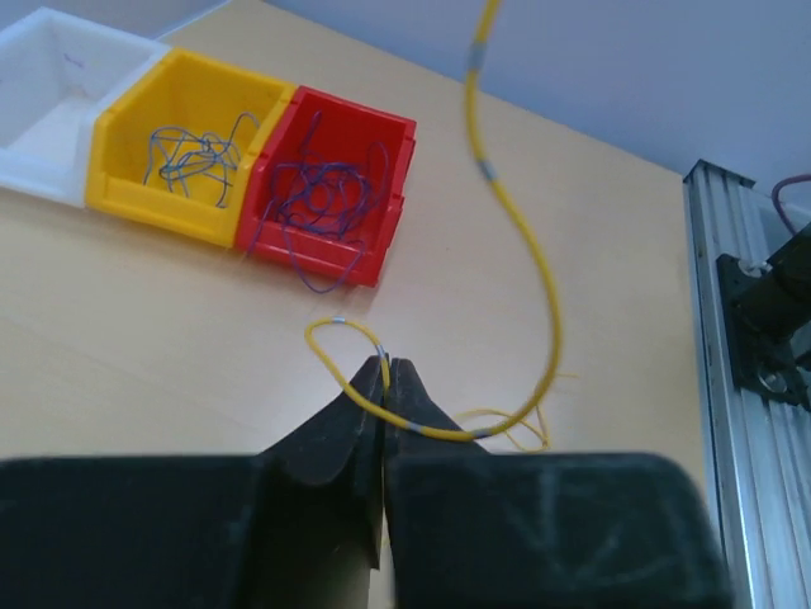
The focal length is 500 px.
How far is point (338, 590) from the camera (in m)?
0.067
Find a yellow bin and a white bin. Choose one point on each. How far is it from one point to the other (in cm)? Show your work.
Yellow bin: at (195, 94), depth ≈ 47.7 cm
White bin: at (66, 66), depth ≈ 47.4 cm
Offset in the image plane ≈ 12.7 cm
Depth offset = 47.7 - 47.4 = 0.3 cm
Total distance = √(offset in the image plane² + depth offset²) = √(12.7² + 0.3²) = 12.7 cm
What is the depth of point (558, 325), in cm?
46.1
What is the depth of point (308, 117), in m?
0.475
